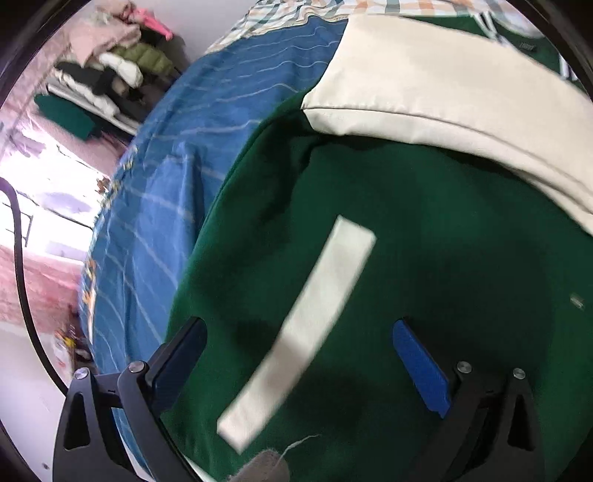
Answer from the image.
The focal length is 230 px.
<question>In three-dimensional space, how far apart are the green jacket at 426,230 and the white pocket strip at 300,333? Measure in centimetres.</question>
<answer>~8.7 centimetres</answer>
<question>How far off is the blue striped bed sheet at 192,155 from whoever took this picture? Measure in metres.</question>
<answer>~0.232 metres</answer>
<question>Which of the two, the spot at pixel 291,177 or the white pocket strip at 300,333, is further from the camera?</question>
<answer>the spot at pixel 291,177</answer>
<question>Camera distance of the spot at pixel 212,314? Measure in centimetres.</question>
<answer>~13.0 centimetres</answer>
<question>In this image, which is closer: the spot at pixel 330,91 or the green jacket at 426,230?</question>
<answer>the green jacket at 426,230</answer>
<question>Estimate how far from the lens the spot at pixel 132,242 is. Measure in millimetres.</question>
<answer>~256 millimetres</answer>
